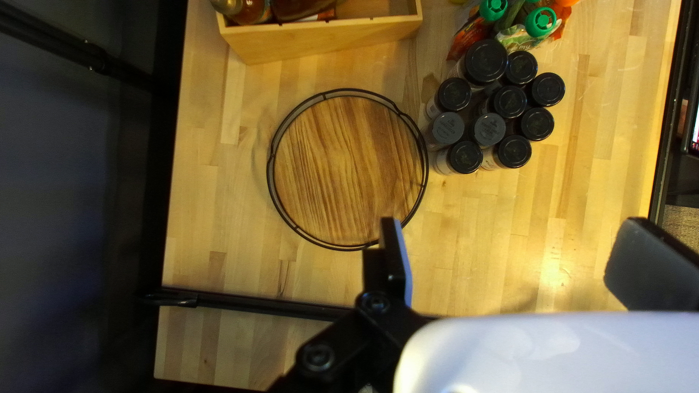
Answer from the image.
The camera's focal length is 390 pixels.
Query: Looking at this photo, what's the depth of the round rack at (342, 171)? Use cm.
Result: approximately 58.6 cm
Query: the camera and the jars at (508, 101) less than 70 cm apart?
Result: yes
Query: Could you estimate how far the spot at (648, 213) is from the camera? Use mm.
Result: approximately 606 mm
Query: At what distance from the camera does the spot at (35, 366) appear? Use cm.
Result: approximately 56.0 cm
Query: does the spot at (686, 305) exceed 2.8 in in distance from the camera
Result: yes
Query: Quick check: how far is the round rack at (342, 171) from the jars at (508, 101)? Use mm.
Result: approximately 249 mm
